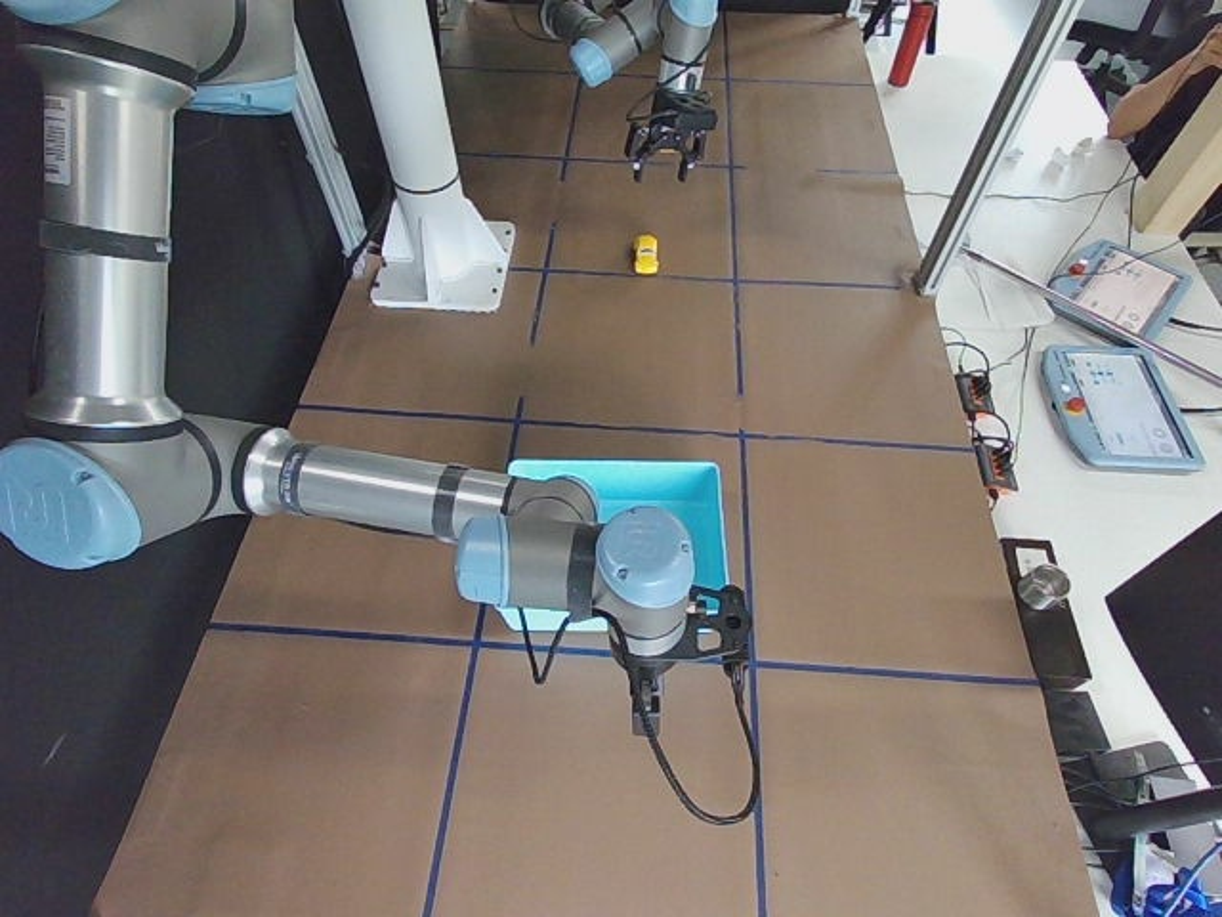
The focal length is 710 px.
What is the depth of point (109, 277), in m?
0.56
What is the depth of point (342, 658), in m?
1.01
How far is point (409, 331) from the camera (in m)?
1.39
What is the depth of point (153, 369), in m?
0.61
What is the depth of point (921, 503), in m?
1.16
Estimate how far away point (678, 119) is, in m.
1.17
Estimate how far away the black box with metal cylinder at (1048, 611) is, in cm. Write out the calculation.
Physical size ≈ 22.7 cm
Opposite edges: (1030, 540), (1067, 682)
Size in the image = √((1067 - 1030)² + (682 - 540)²) = 147 px
Distance from the camera = focal length × physical size / size in the image = 710 × 22.7 / 147 = 109.6 cm
